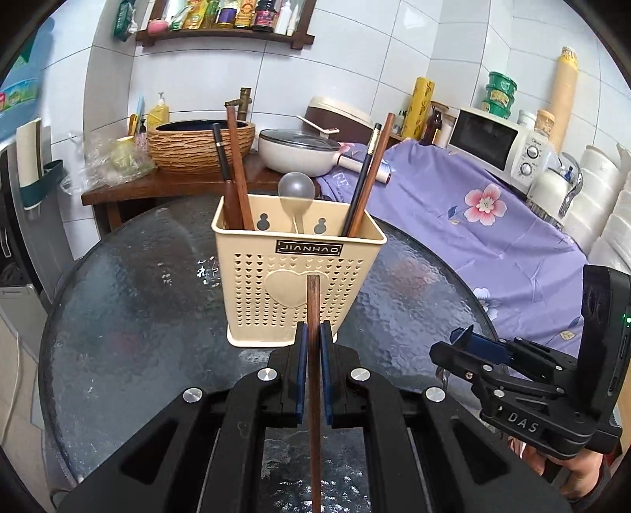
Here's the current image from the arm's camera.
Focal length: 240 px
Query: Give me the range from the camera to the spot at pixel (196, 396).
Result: approx. 2.5 in
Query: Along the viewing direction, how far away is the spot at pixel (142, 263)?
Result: approx. 12.8 in
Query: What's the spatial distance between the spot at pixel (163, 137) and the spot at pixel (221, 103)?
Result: approx. 17.6 in
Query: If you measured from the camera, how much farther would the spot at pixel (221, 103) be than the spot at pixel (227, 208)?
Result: approx. 24.6 in
